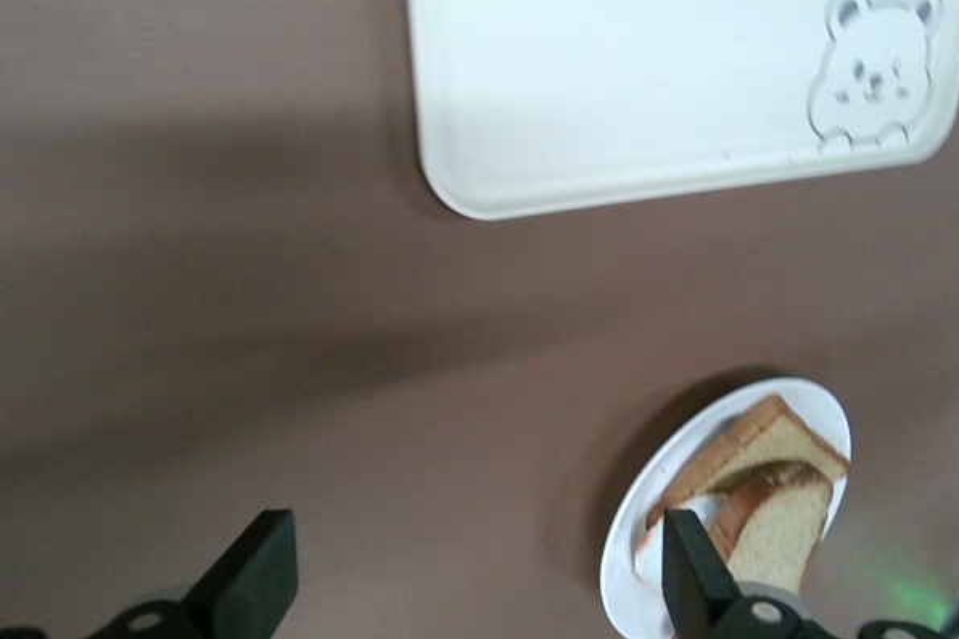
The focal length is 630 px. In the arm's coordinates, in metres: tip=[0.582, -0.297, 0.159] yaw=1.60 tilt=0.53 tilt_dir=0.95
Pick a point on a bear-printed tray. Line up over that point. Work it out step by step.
Bear-printed tray: pixel (617, 47)
Spot straight below the gripper: (355, 300)
Gap right in the picture ≈ 0.146 m
Gap up in the picture ≈ 0.110 m
Picture right, in the arm's axes = (cos(yaw), sin(yaw)) = (cos(1.60), sin(1.60)) = (-0.029, 1.000)
Picture up, in the arm's axes = (-sin(yaw), cos(yaw)) = (-1.000, -0.029)
Move = gap right × picture right + gap up × picture up = 0.146 × (-0.029, 1.000) + 0.110 × (-1.000, -0.029) = (-0.114, 0.143) m
Target = tip + move = (0.582, -0.297) + (-0.114, 0.143) = (0.468, -0.154) m
Length of the move = √((-0.114)² + 0.143²) = 0.183 m
Lined up already (within 0.02 m)? 0.183 ≥ 0.02, so no
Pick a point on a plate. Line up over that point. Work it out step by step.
Plate: pixel (634, 609)
Spot straight below the gripper: (355, 300)
Gap right in the picture ≈ 0.161 m
Gap up in the picture ≈ -0.266 m
Picture right, in the arm's axes = (cos(yaw), sin(yaw)) = (cos(1.60), sin(1.60)) = (-0.029, 1.000)
Picture up, in the arm's axes = (-sin(yaw), cos(yaw)) = (-1.000, -0.029)
Move = gap right × picture right + gap up × picture up = 0.161 × (-0.029, 1.000) + (-0.266) × (-1.000, -0.029) = (0.261, 0.169) m
Target = tip + move = (0.582, -0.297) + (0.261, 0.169) = (0.843, -0.128) m
Length of the move = √(0.261² + 0.169²) = 0.311 m
Lined up already (within 0.02 m)? 0.311 ≥ 0.02, so no
